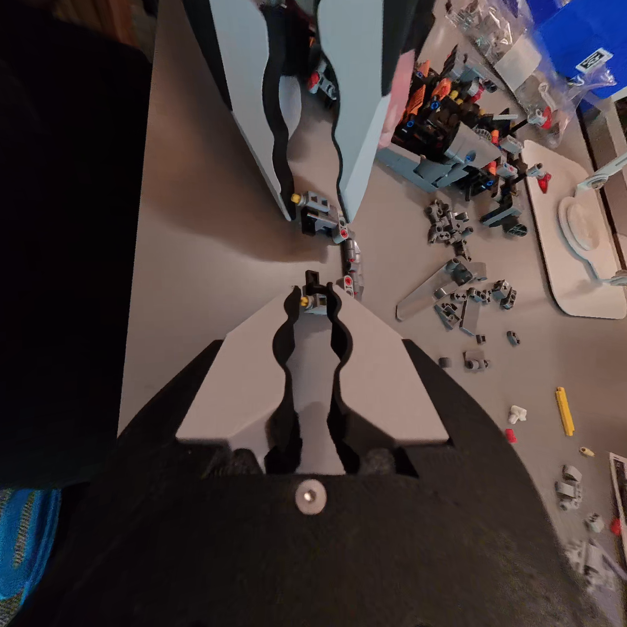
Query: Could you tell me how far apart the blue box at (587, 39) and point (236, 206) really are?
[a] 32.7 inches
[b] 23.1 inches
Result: b
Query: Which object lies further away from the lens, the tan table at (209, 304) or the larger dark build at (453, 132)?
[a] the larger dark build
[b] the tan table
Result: a
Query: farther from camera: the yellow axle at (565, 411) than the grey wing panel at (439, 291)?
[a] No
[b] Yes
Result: b
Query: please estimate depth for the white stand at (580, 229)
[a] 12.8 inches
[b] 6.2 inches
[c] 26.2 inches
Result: a
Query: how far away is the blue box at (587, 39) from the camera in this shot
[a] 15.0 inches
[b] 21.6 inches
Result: a
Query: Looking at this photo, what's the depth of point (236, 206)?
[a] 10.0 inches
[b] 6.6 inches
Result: b
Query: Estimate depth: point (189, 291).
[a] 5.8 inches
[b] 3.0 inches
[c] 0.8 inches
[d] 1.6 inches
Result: a
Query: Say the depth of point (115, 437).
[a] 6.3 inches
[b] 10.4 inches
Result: b
